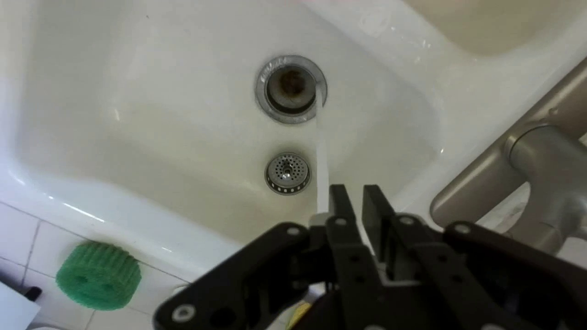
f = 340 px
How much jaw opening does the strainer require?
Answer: ~83 mm
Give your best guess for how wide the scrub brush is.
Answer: ~98 mm
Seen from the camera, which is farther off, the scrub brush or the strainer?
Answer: the strainer
